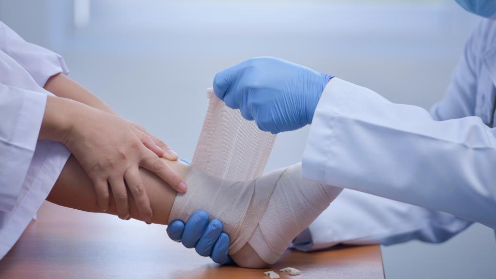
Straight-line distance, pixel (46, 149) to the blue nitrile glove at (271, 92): 319 mm.
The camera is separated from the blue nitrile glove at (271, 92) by 1089 mm.
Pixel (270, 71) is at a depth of 1106 mm.
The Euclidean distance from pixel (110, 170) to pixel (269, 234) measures 243 mm.
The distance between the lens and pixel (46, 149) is 1062 mm.
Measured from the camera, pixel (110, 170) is 1074 mm away.
